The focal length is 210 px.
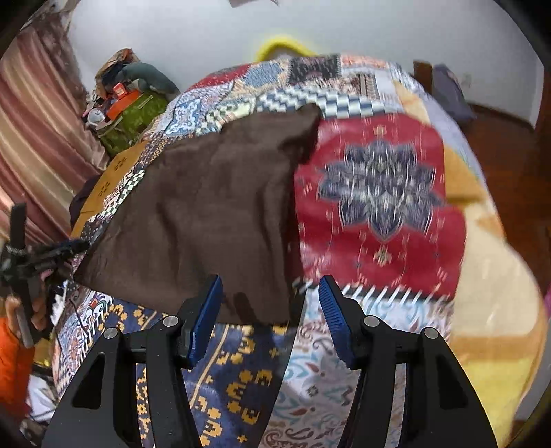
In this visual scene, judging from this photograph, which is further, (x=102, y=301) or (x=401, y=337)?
(x=102, y=301)

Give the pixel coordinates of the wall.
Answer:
(193,34)

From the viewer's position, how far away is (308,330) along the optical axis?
139mm

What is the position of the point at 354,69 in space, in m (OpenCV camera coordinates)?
(0.205, -0.386, 0.376)

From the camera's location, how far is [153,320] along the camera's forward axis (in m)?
0.153

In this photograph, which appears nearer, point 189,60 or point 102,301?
point 102,301

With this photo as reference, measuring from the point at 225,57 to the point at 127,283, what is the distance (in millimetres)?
1484

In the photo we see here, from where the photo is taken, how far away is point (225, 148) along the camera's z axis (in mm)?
220

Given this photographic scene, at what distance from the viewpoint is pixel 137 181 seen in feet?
1.600

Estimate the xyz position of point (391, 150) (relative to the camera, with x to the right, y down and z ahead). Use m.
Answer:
(0.114, -0.074, 0.165)

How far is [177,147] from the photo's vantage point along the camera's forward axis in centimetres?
27.5

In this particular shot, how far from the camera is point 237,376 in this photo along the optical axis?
0.119 metres

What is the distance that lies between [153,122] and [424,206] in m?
1.211

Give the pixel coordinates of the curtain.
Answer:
[38, 138]

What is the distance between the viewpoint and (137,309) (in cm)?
16.2

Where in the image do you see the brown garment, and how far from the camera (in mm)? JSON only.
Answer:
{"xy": [207, 207], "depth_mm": 195}

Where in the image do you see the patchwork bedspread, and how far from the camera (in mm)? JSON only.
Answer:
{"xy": [379, 193], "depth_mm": 144}

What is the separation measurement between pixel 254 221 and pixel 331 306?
0.311ft

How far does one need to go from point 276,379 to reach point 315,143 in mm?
219

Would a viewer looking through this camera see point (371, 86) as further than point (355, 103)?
Yes

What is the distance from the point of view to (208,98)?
51.8cm
